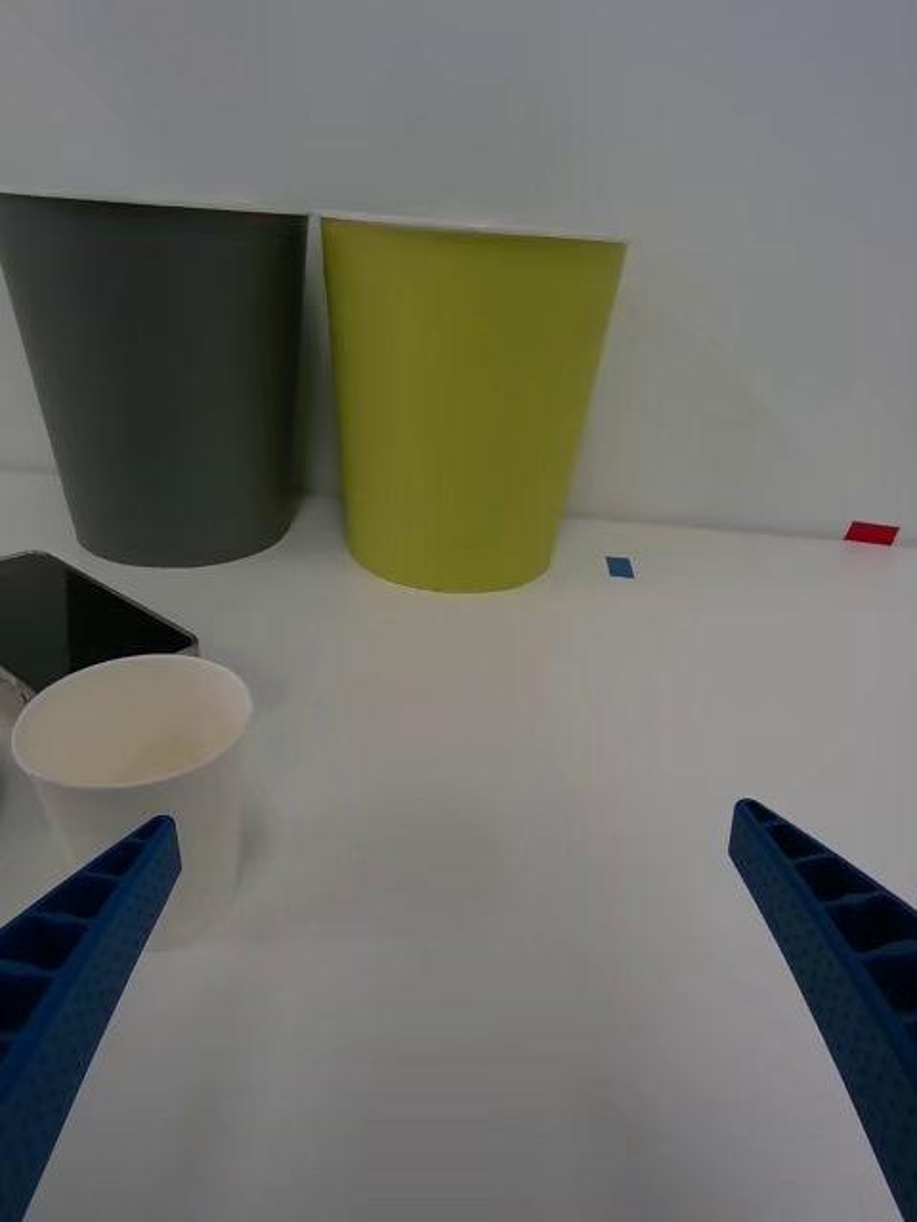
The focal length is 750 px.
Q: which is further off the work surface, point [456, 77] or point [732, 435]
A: Point [456, 77].
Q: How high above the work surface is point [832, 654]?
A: Approximately 0.0 cm.
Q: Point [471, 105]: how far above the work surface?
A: Approximately 30.2 cm.
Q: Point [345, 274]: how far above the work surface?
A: Approximately 19.6 cm.
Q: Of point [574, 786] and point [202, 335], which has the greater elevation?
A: Point [202, 335].
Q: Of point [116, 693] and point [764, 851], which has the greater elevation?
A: Point [764, 851].
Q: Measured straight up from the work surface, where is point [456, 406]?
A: Approximately 12.9 cm.
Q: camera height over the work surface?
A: Approximately 23.3 cm.
